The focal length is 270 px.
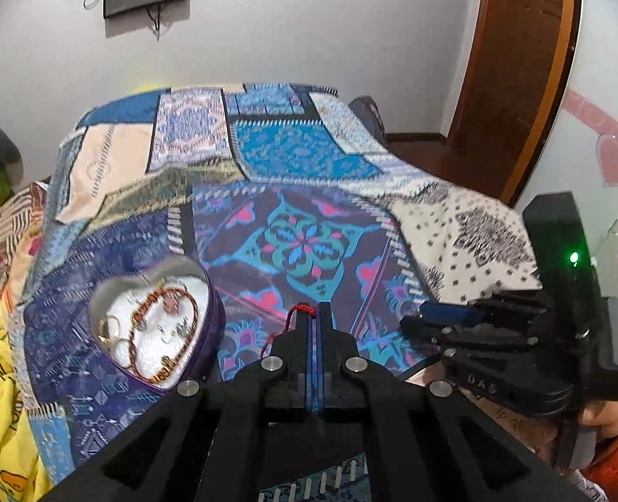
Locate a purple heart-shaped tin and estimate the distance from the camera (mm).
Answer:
(156,324), 158 mm

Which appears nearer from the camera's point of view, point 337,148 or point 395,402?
point 395,402

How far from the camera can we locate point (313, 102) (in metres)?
0.630

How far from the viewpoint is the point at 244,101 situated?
571 millimetres

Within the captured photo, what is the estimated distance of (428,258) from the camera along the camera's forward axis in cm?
25.4

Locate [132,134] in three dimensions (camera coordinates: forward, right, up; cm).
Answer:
(44.5, -38.0, 24.6)

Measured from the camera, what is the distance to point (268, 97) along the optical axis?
0.598 metres

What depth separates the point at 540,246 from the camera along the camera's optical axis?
85mm

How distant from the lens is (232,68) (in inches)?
42.31

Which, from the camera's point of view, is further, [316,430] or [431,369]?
[431,369]

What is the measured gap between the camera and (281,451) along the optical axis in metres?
0.132

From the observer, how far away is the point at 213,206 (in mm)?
247

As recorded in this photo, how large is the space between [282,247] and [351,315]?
0.080m

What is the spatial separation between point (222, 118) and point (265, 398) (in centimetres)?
60.0

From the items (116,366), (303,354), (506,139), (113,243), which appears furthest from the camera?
(506,139)

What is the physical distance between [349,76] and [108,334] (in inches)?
65.16

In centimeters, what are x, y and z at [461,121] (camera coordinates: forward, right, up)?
(166.0, 117.6, 100.0)

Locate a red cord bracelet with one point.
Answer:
(305, 309)

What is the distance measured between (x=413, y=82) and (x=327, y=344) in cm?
196.9

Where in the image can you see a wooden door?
(515, 70)
